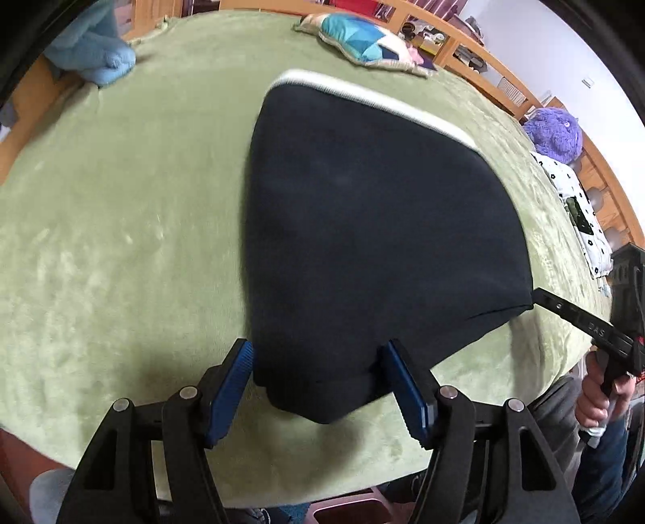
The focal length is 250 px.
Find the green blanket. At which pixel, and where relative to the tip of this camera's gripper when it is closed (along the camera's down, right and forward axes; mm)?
(120,241), offset (-66, -158, 19)

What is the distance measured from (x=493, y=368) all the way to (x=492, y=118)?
1.00 meters

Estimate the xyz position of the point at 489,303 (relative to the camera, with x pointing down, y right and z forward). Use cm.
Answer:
(2.0, 14.6, 17.5)

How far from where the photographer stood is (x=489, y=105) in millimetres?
738

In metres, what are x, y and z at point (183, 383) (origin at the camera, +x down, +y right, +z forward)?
(0.064, -0.085, 0.129)

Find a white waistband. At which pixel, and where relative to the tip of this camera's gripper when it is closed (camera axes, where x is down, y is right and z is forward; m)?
(383, 100), offset (-0.235, 0.073, 0.085)

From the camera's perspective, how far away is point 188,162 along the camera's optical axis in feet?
0.63

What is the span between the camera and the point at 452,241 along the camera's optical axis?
0.19 meters

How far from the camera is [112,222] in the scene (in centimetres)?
15.2

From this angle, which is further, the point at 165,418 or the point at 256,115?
the point at 256,115

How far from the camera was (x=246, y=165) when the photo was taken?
8.14 inches

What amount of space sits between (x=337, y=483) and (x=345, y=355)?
10.6 centimetres

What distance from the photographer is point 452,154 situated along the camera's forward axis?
0.23m

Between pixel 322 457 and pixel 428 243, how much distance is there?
0.17 meters

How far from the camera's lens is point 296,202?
5.82 inches

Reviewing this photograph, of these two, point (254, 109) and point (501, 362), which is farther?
point (254, 109)

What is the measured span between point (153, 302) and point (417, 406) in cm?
16.6

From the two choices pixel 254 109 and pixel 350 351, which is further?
pixel 254 109

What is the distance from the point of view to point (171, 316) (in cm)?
14.4

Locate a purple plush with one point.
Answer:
[556,129]

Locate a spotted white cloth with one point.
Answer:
[576,210]
